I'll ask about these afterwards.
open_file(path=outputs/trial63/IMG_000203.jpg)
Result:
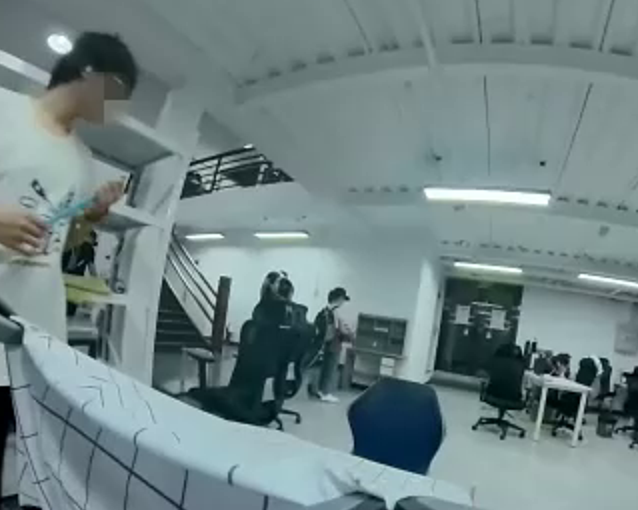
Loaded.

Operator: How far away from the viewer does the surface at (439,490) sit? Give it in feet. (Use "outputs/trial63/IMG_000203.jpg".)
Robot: 1.6
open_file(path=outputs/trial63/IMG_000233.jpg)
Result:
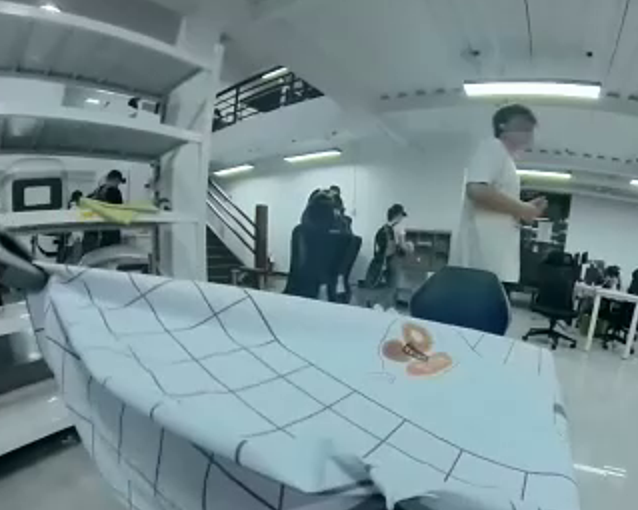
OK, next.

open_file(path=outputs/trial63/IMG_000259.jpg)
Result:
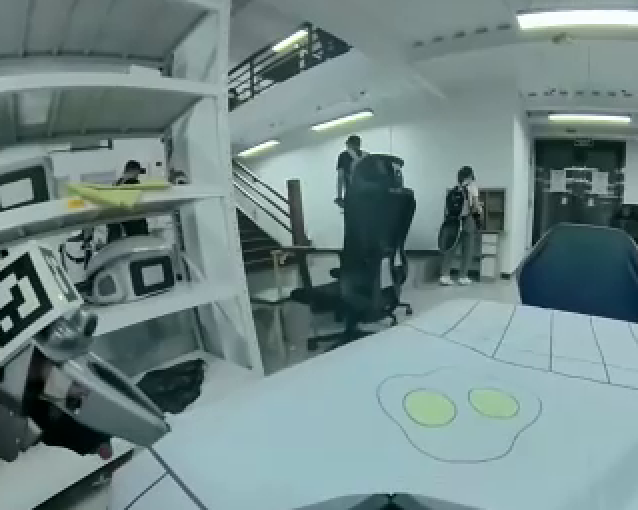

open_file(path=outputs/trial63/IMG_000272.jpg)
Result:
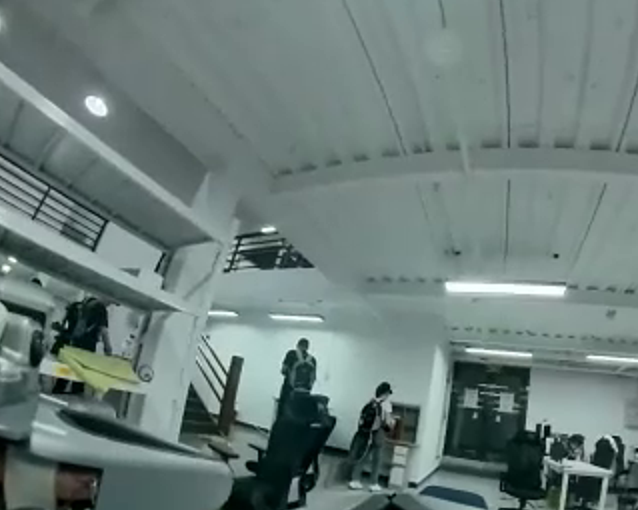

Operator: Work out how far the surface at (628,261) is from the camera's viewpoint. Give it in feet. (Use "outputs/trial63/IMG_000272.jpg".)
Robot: 6.6
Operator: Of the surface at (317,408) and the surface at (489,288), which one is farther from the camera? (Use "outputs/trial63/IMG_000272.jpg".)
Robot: surface at (489,288)
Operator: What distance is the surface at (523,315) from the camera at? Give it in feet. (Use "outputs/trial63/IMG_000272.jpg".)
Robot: 12.1
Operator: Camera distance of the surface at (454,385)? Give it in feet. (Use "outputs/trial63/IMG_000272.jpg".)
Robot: 15.4
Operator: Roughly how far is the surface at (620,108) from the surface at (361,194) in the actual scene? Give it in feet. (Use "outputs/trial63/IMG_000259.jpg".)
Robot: 15.5
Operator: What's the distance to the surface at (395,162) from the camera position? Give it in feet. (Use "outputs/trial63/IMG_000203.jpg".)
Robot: 10.8
